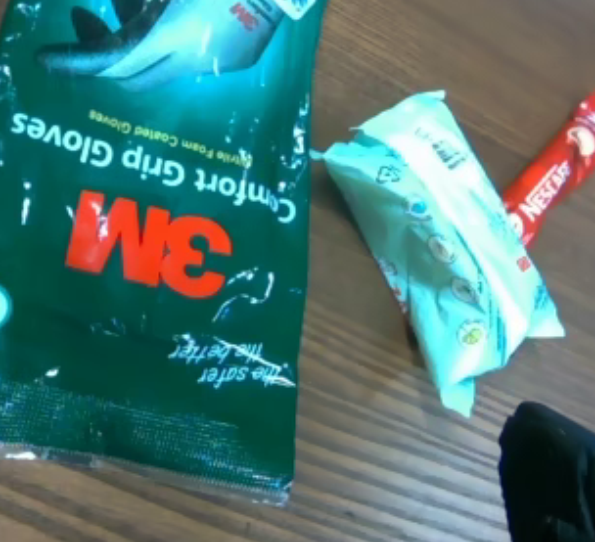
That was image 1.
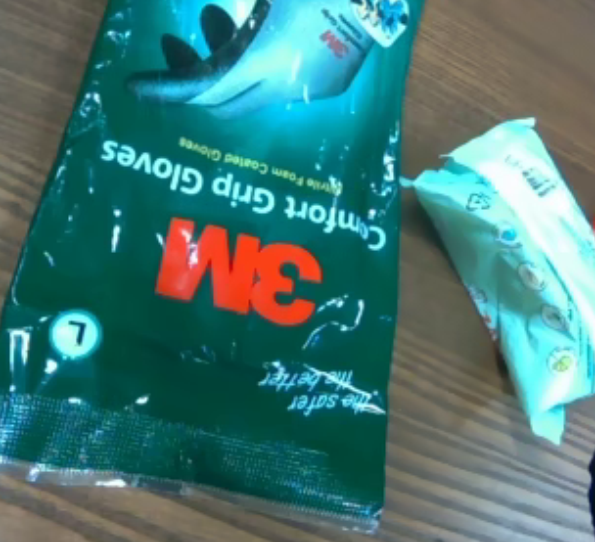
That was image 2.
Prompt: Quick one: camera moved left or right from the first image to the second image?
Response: left

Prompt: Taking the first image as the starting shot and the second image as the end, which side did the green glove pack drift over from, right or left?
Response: left

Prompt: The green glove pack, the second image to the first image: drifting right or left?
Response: left

